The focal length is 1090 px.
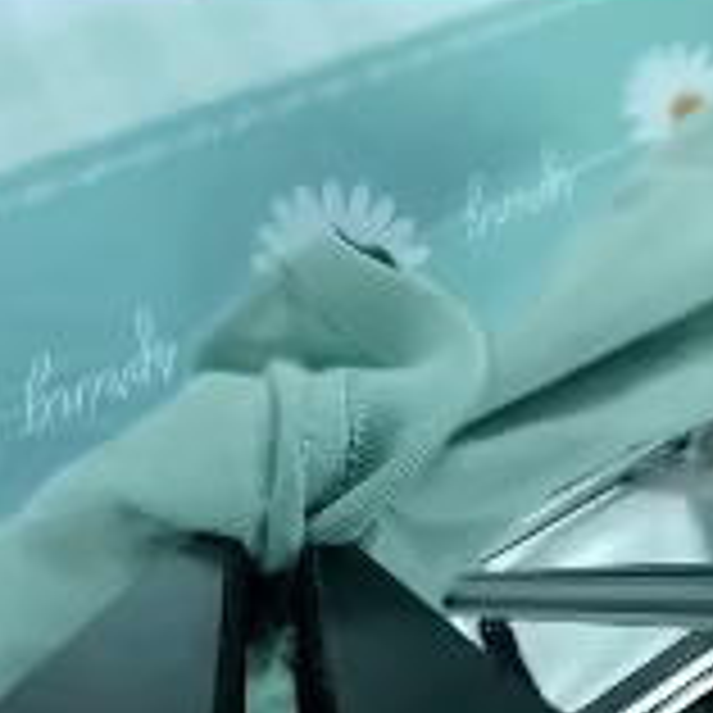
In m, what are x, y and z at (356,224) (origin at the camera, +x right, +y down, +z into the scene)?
(0.000, -0.083, 0.694)

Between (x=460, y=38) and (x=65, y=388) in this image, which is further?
(x=460, y=38)

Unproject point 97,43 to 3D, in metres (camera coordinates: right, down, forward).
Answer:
(-0.157, -0.190, 0.658)

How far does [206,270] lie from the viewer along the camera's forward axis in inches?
25.55

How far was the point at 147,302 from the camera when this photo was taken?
630mm

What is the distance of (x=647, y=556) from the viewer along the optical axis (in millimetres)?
706

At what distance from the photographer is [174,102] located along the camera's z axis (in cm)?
66.7

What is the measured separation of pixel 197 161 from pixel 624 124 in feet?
1.04

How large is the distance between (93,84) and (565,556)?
1.342 ft

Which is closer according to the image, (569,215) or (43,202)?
(43,202)

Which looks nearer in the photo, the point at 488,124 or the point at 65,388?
the point at 65,388

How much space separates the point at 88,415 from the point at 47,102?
19.0 centimetres

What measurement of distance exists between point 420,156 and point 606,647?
0.34 m

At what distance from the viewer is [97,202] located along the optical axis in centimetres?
63.4

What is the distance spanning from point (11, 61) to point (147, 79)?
0.08 m

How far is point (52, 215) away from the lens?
62.1cm

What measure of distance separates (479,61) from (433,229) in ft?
0.43

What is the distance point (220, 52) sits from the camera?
2.253 ft

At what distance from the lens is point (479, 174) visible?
2.423 feet

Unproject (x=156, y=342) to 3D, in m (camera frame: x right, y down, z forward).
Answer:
(-0.115, -0.008, 0.625)

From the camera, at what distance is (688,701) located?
708 millimetres
